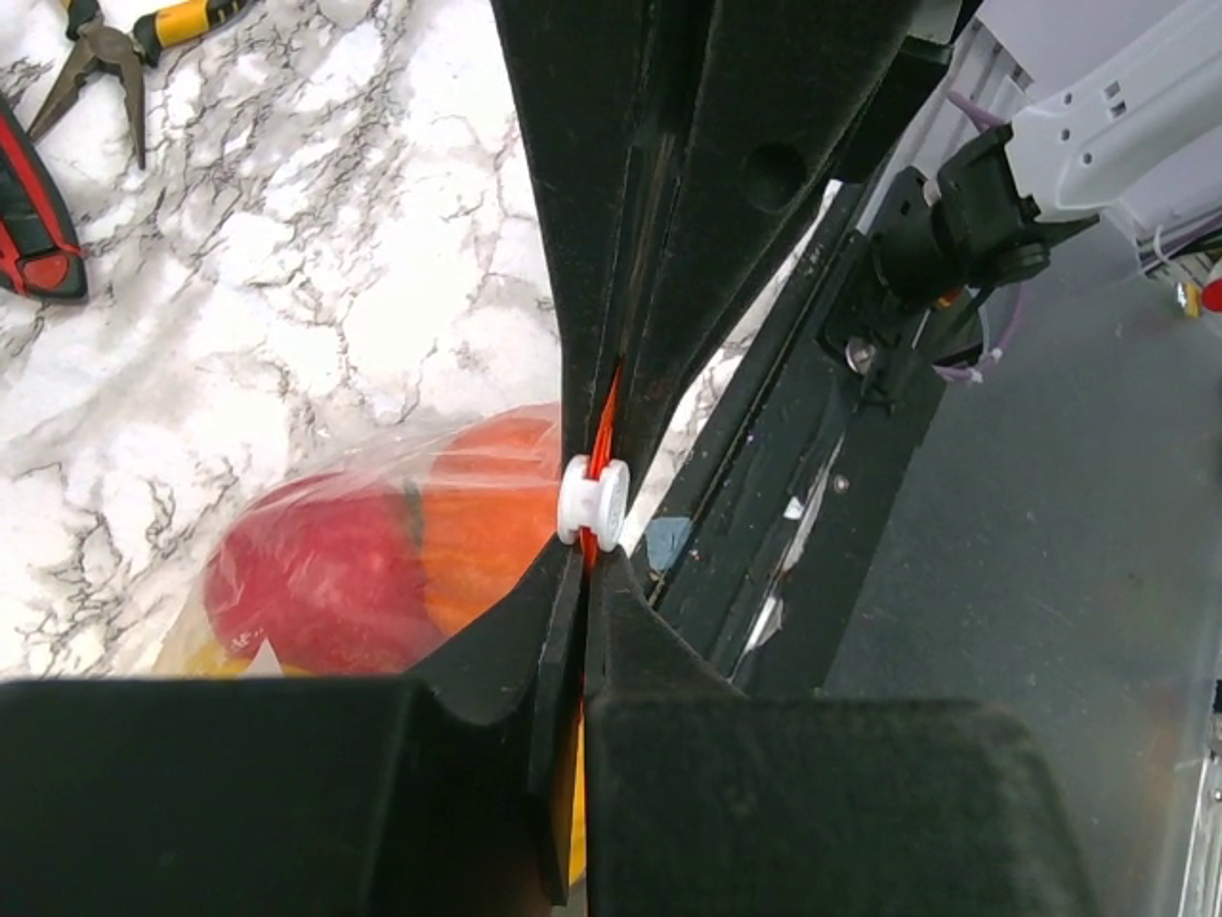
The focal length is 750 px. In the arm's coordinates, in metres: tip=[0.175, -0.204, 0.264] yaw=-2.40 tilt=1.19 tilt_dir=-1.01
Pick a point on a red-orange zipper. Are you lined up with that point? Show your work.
Red-orange zipper: at (606, 419)
Spot straight below the gripper: (391, 629)
Gap right in the picture ≈ -0.007 m (measured parallel to the ground, though from here the point appears right of the landing spot)
Gap up in the picture ≈ 0.021 m
Picture right, in the arm's axes = (cos(yaw), sin(yaw)) = (cos(-2.40), sin(-2.40)) = (-0.737, -0.675)
Picture up, in the arm's axes = (-sin(yaw), cos(yaw)) = (0.675, -0.737)
Move = gap right · picture right + gap up · picture up = -0.007 · (-0.737, -0.675) + 0.021 · (0.675, -0.737) = (0.019, -0.011) m
Goal = tip + move = (0.175, -0.204) + (0.019, -0.011) = (0.194, -0.215) m
Distance to move = √(0.019² + (-0.011)²) = 0.022 m
Lined up (within 0.02 m)? 0.022 ≥ 0.02, so no
